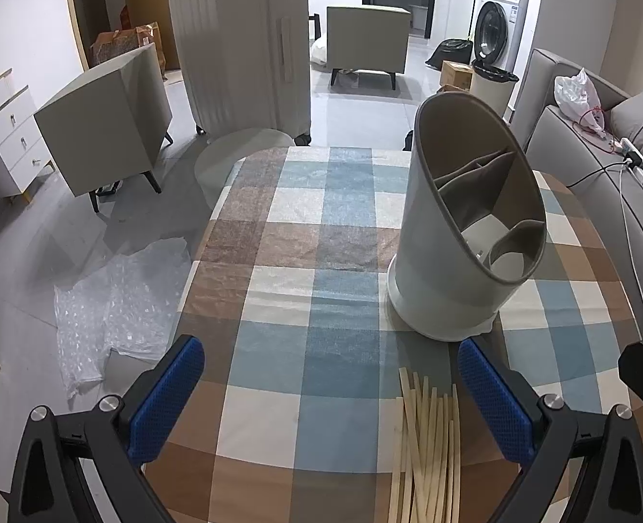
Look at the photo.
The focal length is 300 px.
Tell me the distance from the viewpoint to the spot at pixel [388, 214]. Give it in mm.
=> Around 347 mm
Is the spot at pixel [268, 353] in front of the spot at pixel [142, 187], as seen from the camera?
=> Yes
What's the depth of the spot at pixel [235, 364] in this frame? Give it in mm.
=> Around 241 mm
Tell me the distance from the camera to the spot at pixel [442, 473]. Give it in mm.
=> Around 176 mm
